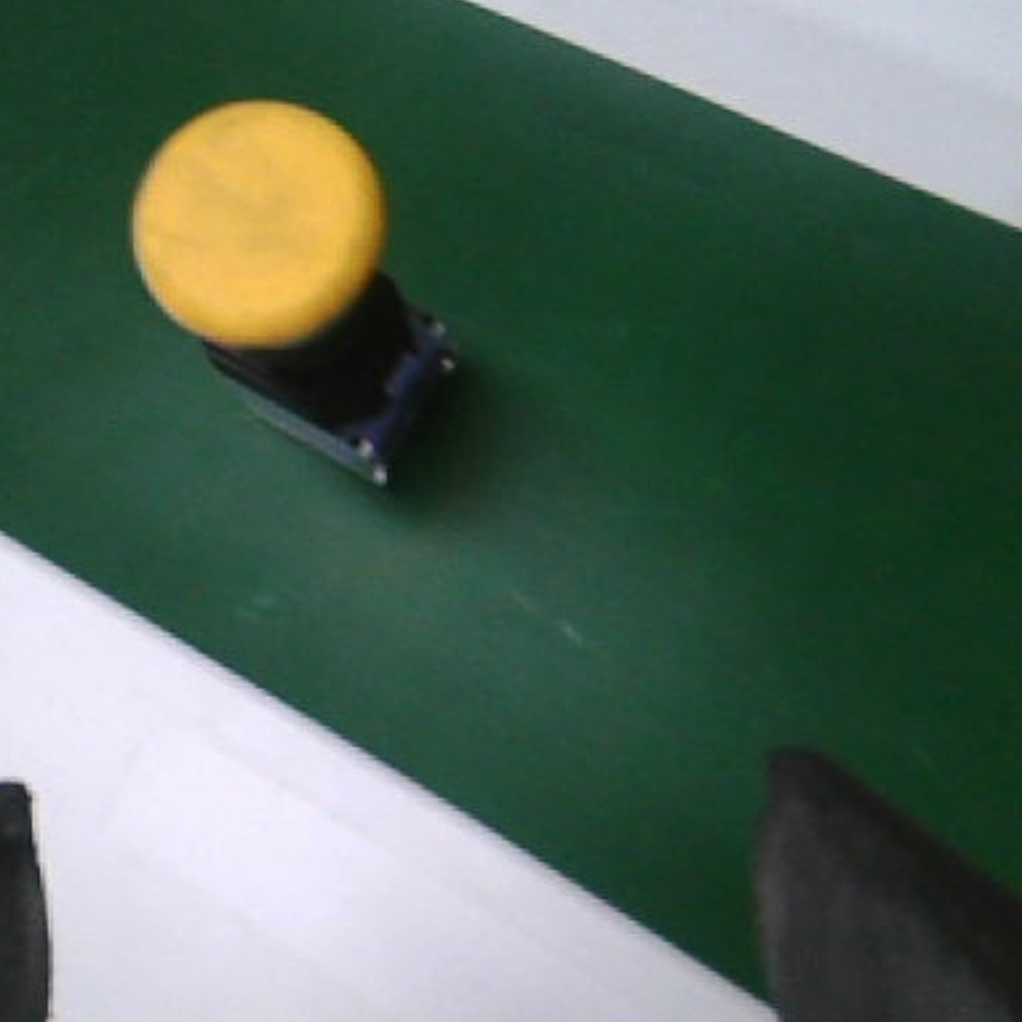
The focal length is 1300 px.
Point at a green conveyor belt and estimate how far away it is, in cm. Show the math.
Location: (801, 454)
Edge pixels: (296, 702), (565, 45)
Span in the image = √((565 − 296)² + (702 − 45)²) = 710 px
Real span ≈ 14.4 cm
Distance = focal length × real span ÷ span in the image = 1300 × 14.4 ÷ 710 = 26.4 cm
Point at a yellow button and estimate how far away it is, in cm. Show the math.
Location: (262, 214)
Edge pixels: (169, 313), (348, 134)
Span in the image = √((348 − 169)² + (313 − 134)²) = 253 px
Real span ≈ 3.5 cm
Distance = focal length × real span ÷ span in the image = 1300 × 3.5 ÷ 253 = 18.0 cm
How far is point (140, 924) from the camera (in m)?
0.309
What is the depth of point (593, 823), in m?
0.231
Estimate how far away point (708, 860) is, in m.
0.226
